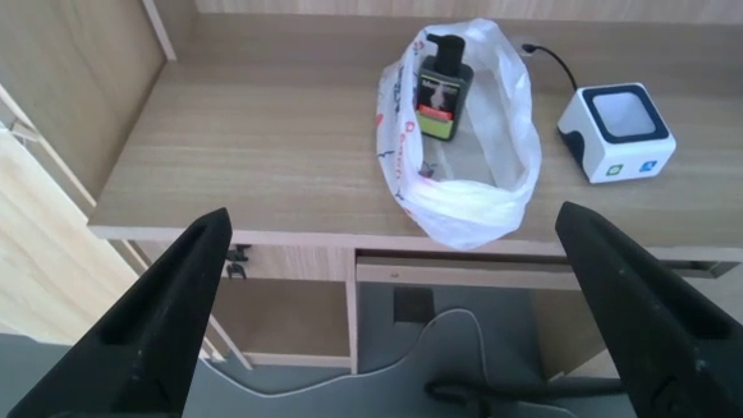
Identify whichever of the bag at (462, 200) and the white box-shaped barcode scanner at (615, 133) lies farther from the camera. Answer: white box-shaped barcode scanner
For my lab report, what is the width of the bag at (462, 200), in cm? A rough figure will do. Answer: 18
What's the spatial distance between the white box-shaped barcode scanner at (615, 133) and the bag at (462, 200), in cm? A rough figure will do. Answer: 23
